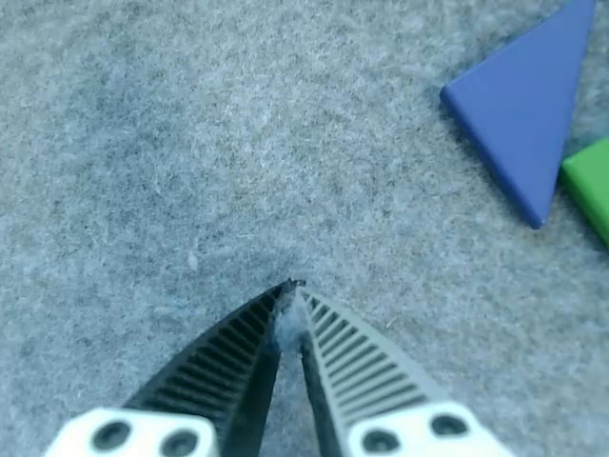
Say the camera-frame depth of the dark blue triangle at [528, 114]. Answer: roughly 11.1 centimeters
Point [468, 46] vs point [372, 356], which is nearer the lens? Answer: point [372, 356]
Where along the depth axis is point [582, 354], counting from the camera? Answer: roughly 11.1 centimeters
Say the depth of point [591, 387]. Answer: roughly 11.0 centimeters
